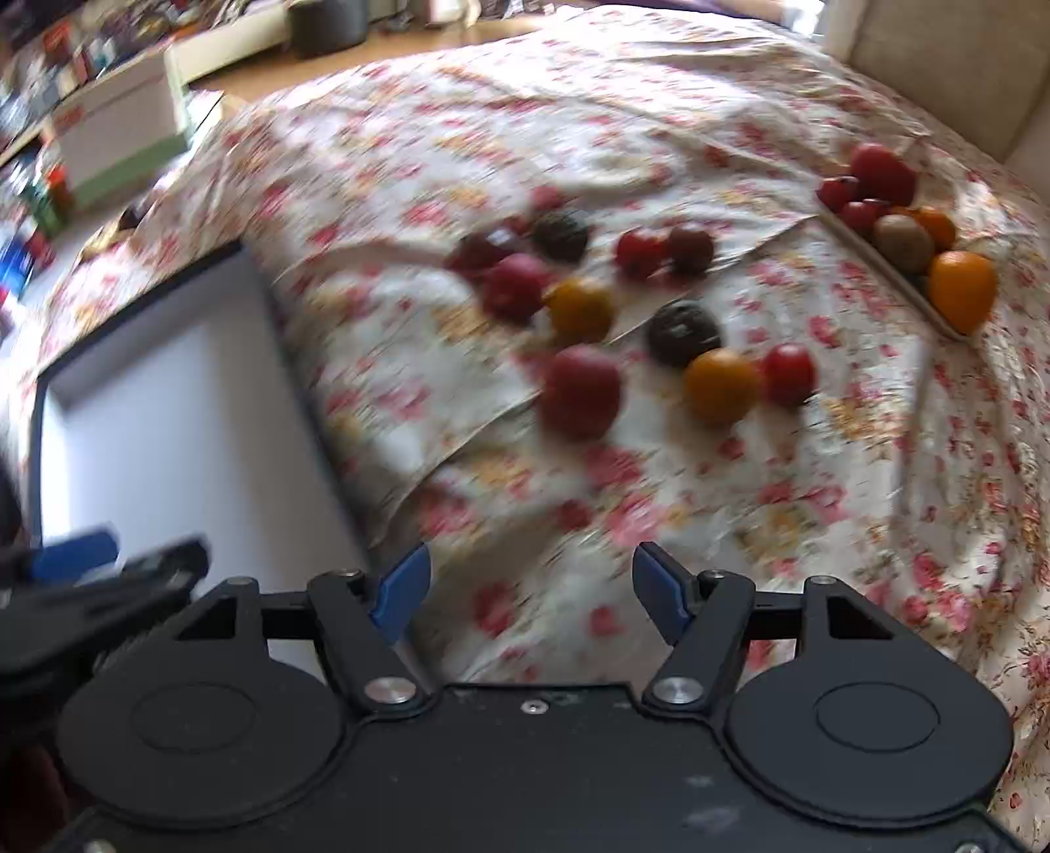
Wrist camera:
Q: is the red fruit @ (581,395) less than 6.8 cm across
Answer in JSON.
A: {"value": true}
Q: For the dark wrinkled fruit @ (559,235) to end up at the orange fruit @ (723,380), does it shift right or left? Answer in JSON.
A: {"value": "right"}
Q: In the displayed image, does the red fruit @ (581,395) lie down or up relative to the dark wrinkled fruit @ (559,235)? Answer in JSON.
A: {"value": "down"}
